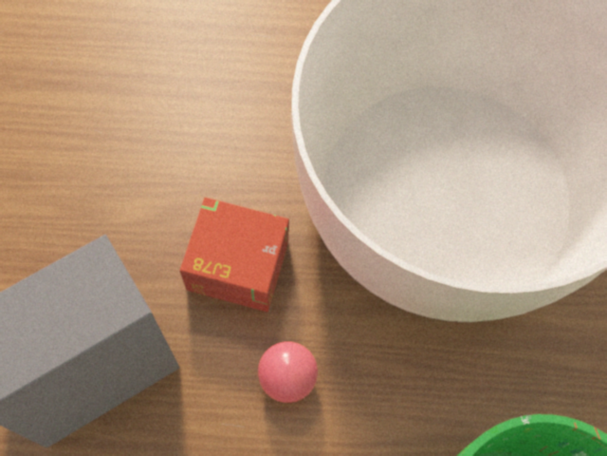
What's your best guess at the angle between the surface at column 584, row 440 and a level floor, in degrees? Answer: roughly 88 deg
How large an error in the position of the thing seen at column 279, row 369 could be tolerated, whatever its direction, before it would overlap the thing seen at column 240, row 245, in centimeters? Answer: roughly 2.9 centimeters
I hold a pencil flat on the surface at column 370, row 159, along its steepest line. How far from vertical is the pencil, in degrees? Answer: roughly 90 deg
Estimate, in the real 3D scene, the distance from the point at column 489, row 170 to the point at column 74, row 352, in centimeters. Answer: roughly 34.4 centimeters
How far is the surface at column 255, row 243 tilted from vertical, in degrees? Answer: roughly 90 deg
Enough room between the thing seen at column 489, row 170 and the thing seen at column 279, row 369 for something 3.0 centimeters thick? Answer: yes
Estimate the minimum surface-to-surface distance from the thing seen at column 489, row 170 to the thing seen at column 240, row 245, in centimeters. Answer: roughly 1.5 centimeters
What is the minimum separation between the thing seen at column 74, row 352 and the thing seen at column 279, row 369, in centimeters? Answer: roughly 5.5 centimeters
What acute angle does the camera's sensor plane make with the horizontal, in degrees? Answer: roughly 21 deg
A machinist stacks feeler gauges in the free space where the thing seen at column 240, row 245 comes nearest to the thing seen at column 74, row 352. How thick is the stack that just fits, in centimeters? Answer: roughly 3.1 centimeters
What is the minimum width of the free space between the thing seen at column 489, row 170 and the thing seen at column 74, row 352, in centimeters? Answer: roughly 11.4 centimeters
